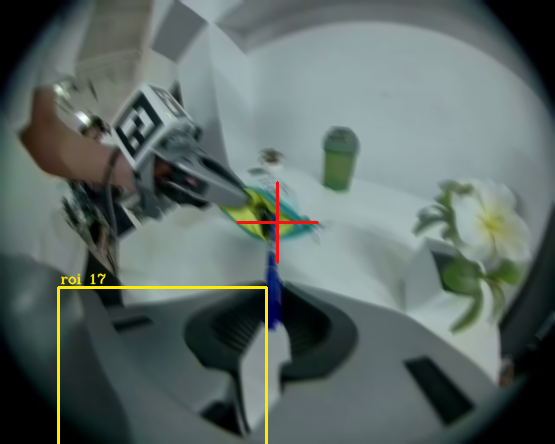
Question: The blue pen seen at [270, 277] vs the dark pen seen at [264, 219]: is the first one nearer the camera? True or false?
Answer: True.

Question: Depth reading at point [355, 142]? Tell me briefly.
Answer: The camera is 245 millimetres from point [355, 142].

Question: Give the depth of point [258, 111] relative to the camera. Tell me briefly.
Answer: 527 millimetres, roughly.

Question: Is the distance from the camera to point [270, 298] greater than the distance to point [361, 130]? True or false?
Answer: False.

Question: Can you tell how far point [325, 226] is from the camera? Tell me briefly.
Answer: About 226 millimetres.

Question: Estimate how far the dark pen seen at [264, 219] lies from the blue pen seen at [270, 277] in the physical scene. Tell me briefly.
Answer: Roughly 90 millimetres in a straight line.

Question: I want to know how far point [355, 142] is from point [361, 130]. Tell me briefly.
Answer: About 214 millimetres, straight-line.

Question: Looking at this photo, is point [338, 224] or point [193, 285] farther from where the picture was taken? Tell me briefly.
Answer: Point [338, 224] sits farther back.

